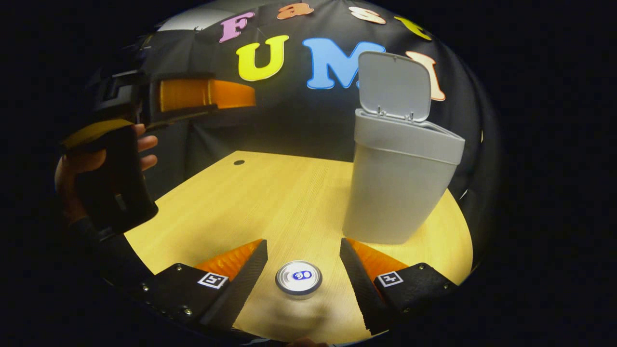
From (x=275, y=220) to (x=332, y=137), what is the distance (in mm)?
433

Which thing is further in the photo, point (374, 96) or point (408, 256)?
point (374, 96)

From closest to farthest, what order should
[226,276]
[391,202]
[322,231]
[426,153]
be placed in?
[226,276]
[426,153]
[391,202]
[322,231]

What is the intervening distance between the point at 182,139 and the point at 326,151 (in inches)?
31.16

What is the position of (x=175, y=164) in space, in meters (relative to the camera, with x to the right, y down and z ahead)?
(-0.728, -0.088, 0.648)

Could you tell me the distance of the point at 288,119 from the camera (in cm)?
60.9

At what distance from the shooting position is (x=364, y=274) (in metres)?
0.08

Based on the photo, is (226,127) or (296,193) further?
(226,127)

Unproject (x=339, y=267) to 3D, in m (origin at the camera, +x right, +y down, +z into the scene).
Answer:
(0.071, 0.197, 0.244)

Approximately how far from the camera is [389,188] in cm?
20.8

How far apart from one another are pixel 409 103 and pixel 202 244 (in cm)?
63.0

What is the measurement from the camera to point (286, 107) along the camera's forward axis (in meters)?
0.58

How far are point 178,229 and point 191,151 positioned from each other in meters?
0.68

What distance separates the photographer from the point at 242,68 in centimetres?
50.7

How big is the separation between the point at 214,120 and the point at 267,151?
0.37m

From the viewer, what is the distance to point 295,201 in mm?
424

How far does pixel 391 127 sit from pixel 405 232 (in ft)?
0.80

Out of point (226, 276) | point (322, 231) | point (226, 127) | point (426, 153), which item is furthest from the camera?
point (226, 127)

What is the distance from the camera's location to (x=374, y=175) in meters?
0.21

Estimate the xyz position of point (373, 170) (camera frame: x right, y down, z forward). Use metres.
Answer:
(0.101, -0.011, 0.205)

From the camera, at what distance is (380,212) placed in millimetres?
239

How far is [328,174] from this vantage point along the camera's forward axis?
55.8 cm

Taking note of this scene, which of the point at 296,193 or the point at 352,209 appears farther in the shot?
the point at 296,193
